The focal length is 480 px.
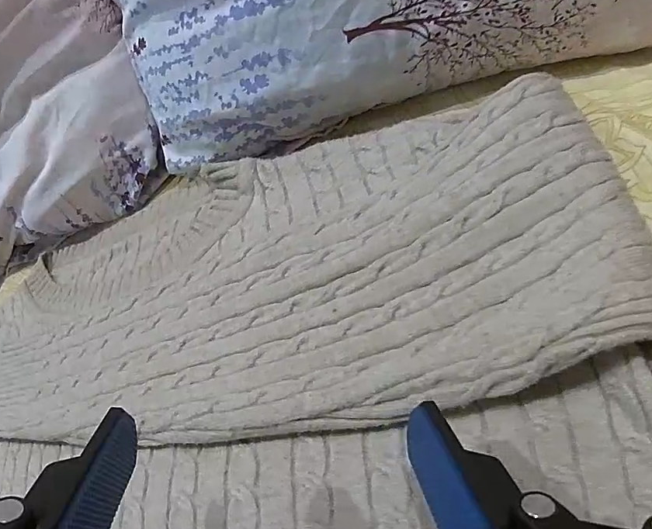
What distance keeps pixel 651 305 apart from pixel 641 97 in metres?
0.148

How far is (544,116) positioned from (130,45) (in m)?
0.253

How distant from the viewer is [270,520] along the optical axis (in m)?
0.149

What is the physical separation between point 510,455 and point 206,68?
9.65 inches

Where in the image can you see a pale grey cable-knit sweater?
[313, 281]

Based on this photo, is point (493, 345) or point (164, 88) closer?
point (493, 345)

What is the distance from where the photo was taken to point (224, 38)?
0.794 ft

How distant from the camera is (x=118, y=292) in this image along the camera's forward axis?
0.276 metres

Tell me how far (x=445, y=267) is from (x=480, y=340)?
1.44 inches

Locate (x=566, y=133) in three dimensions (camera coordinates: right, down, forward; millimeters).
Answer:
(99, -54, 174)

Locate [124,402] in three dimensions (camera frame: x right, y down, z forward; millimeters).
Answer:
(-98, 68, 214)

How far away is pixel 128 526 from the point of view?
0.167 m

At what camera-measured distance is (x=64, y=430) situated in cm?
22.0

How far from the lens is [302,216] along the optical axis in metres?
0.240

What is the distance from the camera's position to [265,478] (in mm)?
161

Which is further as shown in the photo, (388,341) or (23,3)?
(23,3)

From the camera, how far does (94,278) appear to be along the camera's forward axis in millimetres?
303
